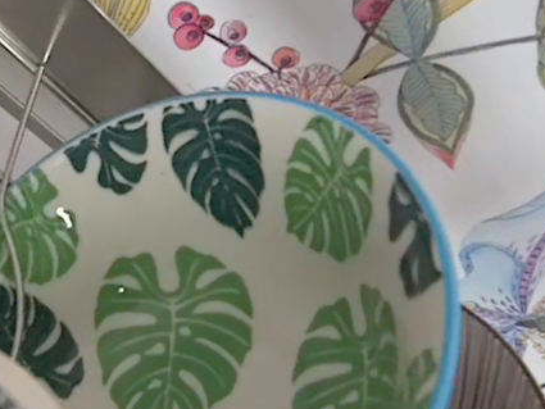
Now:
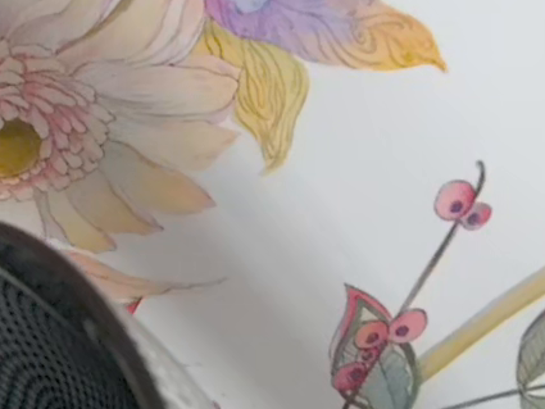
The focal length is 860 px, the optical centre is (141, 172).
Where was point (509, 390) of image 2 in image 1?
[527, 35]
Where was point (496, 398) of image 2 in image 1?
[514, 42]
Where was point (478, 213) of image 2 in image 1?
out of view
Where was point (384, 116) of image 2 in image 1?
out of view
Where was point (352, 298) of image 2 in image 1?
out of view
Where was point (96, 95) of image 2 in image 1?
out of view
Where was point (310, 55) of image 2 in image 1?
out of view
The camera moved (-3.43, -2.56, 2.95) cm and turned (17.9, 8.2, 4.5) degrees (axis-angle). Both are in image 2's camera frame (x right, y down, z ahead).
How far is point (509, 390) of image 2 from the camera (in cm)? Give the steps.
In image 1: (527, 35)
Lens distortion: small, but non-square pixels can throw off triangulation
Depth ≈ 29.9 cm
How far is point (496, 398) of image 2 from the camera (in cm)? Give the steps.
In image 1: (514, 42)
Lens distortion: small, but non-square pixels can throw off triangulation
Depth ≈ 30.1 cm
